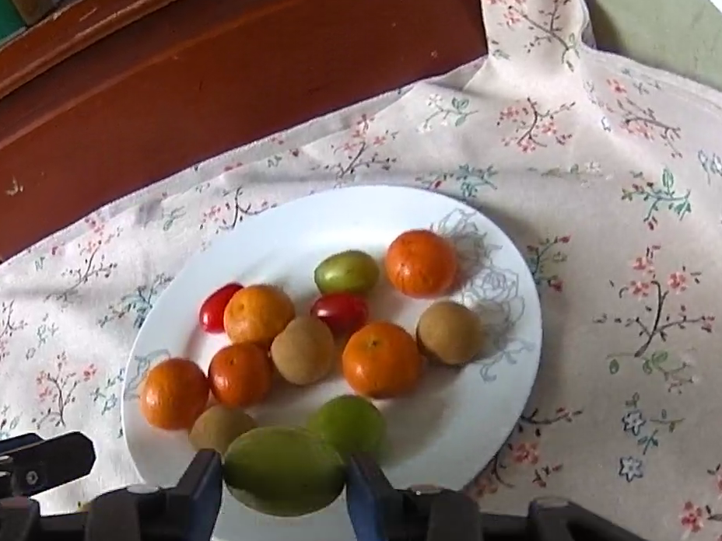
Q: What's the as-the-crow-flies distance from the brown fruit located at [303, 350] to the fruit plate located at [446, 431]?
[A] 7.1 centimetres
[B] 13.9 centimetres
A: A
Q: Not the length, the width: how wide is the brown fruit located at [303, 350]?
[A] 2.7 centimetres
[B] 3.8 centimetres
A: A
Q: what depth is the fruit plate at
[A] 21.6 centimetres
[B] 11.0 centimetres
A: A
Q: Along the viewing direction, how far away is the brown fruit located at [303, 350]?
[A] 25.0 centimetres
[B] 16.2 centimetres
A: A
